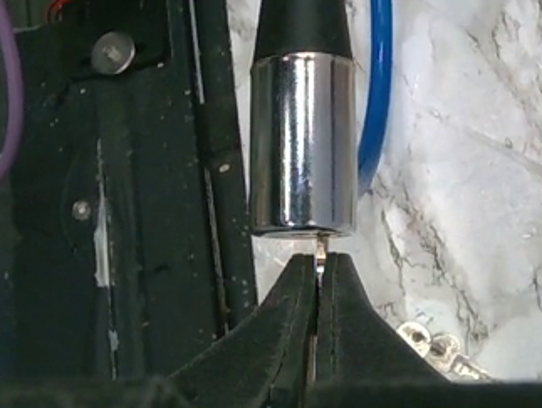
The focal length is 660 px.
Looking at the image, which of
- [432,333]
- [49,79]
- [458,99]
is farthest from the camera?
[49,79]

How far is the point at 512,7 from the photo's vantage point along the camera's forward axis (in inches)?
14.22

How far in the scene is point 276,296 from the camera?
115 millimetres

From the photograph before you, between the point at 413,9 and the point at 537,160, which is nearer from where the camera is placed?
the point at 537,160

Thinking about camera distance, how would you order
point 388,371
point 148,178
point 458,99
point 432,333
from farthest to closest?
1. point 148,178
2. point 458,99
3. point 432,333
4. point 388,371

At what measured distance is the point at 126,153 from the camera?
1.360ft

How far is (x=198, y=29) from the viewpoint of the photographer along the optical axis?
0.426 m

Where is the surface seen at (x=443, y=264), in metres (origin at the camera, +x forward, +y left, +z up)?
(0.340, -0.091, -0.032)

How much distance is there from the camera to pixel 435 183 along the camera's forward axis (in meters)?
0.351

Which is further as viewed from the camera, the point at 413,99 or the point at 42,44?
the point at 42,44

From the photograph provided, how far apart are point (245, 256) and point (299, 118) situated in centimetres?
24.2

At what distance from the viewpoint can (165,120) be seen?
1.359ft

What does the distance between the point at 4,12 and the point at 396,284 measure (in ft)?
0.799

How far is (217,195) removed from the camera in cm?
39.5

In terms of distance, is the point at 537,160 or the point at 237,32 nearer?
the point at 537,160

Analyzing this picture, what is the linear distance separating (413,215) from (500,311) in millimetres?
67

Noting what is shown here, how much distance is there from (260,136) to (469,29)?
0.263m

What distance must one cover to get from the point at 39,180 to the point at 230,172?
0.124 m

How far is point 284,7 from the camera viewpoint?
14.8 centimetres

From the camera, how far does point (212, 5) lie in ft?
1.398

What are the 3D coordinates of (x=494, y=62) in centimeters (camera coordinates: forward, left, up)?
(35.7, -12.6, 7.9)

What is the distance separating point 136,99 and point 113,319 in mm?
135

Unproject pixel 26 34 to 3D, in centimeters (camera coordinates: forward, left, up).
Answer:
(46.1, 16.4, 11.5)
